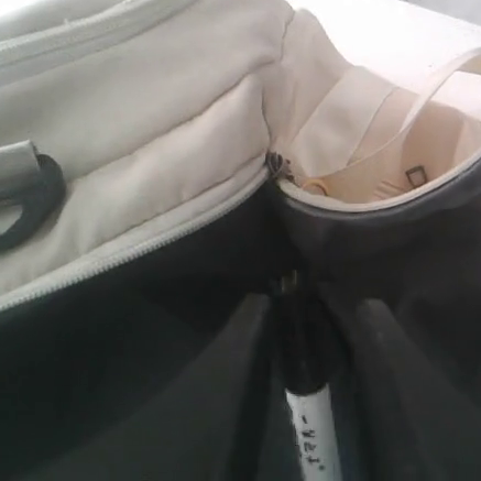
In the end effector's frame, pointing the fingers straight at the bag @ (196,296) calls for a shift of 0.054 metres left and 0.065 metres down.
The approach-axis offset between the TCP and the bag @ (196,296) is 0.127 metres.
